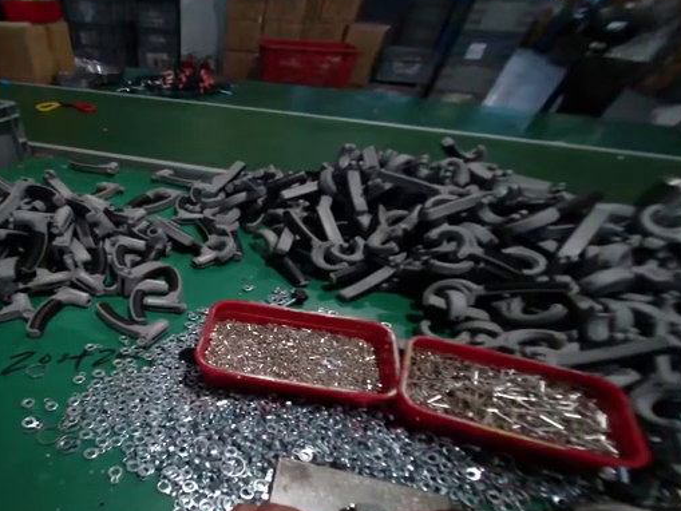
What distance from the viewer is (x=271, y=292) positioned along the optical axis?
1.929 feet

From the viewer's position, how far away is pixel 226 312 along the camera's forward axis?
17.51 inches

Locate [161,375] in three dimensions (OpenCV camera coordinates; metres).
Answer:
(-0.186, 0.169, 0.396)

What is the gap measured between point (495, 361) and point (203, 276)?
39.0 centimetres

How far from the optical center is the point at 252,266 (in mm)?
646

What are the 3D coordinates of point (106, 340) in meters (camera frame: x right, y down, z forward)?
(-0.267, 0.127, 0.423)

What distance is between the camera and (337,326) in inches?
18.57

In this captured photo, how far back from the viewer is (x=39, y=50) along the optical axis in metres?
1.348

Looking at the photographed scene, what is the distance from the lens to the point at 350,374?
17.04 inches

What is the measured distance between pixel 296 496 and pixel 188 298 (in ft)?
1.136

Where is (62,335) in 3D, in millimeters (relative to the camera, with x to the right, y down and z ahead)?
(-322, 120, 414)

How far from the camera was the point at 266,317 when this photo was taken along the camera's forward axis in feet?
1.494

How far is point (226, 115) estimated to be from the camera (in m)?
1.932

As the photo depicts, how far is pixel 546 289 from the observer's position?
58.5 cm

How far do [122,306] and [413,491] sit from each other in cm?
40.7
